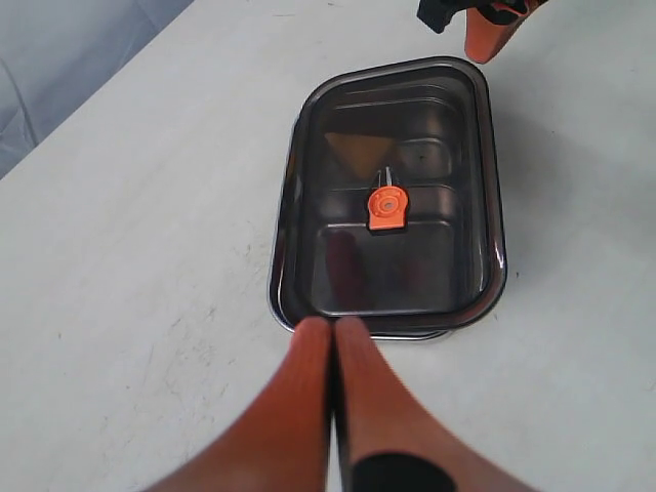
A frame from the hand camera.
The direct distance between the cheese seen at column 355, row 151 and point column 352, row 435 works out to 39 centimetres.
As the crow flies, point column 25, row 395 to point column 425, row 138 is 43 centimetres.
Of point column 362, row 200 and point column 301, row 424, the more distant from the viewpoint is point column 362, row 200.
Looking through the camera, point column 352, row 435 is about 7 centimetres away.
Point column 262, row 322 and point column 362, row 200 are 14 centimetres apart.
